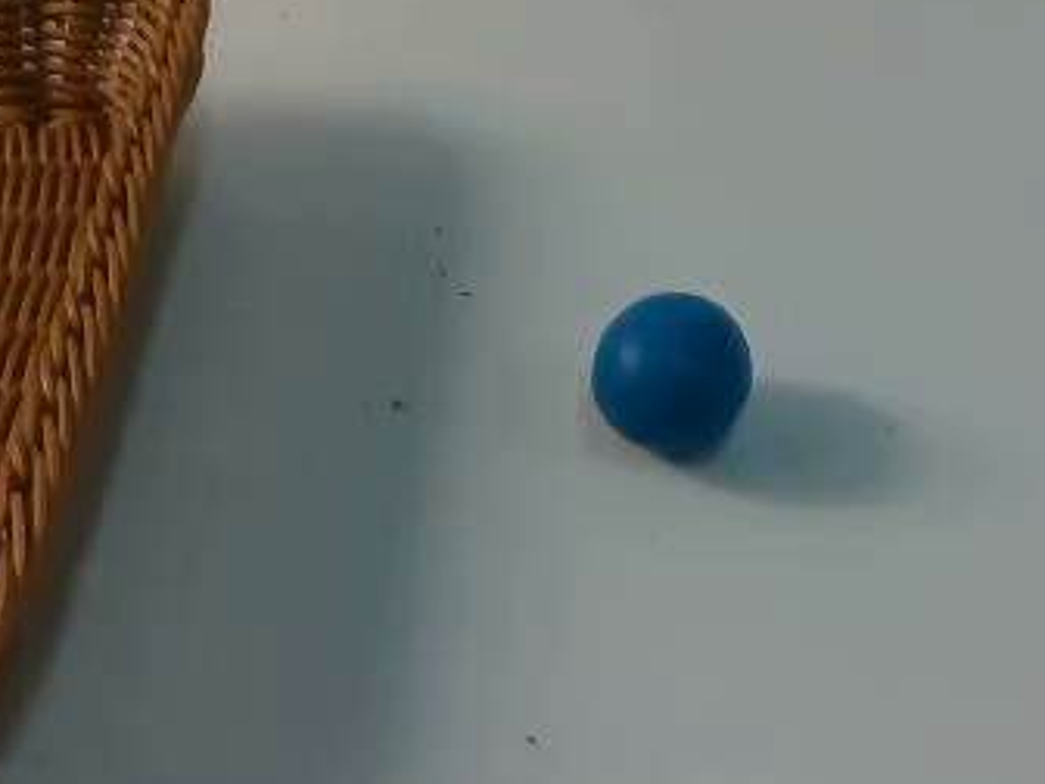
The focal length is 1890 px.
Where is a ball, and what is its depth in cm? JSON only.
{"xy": [676, 371], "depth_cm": 49.7}
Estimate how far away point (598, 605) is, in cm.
48.9
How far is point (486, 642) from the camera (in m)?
0.482
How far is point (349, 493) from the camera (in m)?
0.515
